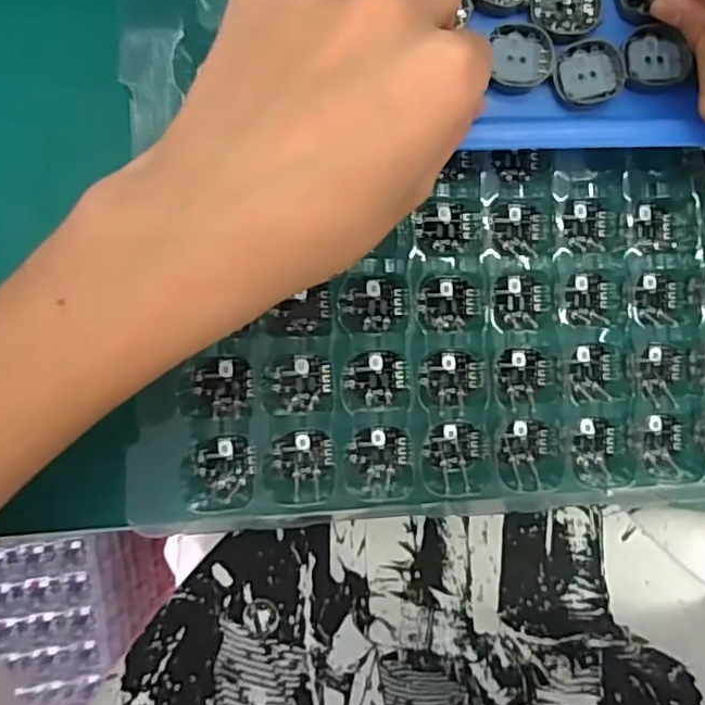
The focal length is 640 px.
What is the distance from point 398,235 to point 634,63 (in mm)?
123

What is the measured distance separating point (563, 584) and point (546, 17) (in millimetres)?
295

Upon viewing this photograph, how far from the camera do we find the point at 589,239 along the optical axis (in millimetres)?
278

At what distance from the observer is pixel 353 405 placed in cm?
29.1

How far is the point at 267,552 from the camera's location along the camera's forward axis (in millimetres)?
342

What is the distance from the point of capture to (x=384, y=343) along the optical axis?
0.273 m

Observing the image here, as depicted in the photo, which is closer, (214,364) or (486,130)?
(486,130)

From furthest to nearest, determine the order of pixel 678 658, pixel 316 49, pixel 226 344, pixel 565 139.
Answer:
1. pixel 678 658
2. pixel 226 344
3. pixel 565 139
4. pixel 316 49

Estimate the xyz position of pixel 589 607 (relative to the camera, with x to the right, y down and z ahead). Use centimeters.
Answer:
(13.0, 13.6, 35.7)

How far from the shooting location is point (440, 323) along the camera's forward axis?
11.16 inches

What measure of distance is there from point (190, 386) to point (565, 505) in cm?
21.9

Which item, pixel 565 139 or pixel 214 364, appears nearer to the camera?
pixel 565 139

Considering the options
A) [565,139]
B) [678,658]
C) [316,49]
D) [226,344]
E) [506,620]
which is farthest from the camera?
[506,620]

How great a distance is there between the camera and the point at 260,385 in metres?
0.288

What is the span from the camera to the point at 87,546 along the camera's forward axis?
67.3 centimetres

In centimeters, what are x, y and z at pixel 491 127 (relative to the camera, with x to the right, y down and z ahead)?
(5.3, -8.6, 23.1)

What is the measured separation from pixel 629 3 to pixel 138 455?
0.870 feet

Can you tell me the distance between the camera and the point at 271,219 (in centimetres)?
16.0

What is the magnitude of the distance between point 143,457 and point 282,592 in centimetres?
10.1

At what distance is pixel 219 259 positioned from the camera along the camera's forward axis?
6.38 inches

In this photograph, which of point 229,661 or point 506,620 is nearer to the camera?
point 229,661

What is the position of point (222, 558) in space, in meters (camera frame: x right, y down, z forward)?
(-0.056, 0.092, 0.331)

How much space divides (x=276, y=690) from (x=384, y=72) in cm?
25.6
